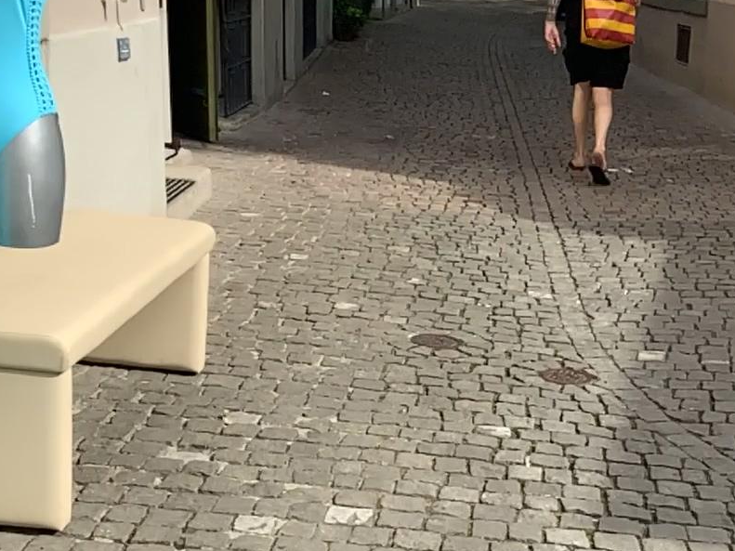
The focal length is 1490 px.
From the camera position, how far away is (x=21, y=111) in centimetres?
288

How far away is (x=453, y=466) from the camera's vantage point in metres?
4.08

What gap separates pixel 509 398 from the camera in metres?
4.74

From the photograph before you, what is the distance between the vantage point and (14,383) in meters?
3.39

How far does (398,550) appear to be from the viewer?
3.48m

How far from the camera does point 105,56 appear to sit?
198 inches

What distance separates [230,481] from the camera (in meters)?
3.84

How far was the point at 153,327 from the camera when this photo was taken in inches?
177
